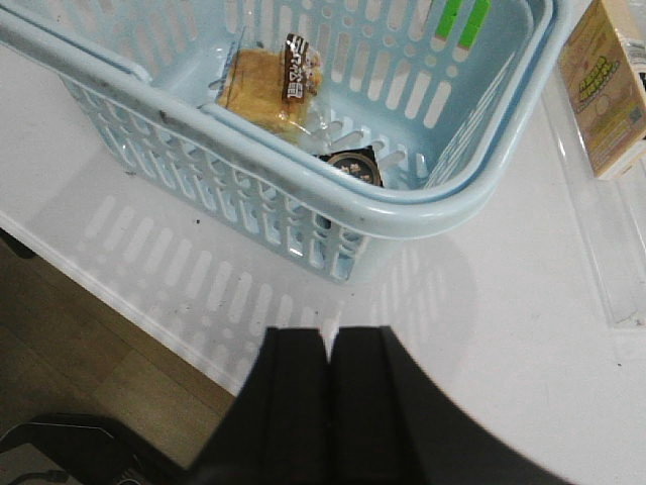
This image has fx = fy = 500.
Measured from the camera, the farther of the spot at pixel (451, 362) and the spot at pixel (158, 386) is the spot at pixel (158, 386).
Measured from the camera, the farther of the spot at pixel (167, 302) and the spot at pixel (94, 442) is the spot at pixel (94, 442).
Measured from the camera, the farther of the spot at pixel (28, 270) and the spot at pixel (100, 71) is the spot at pixel (28, 270).
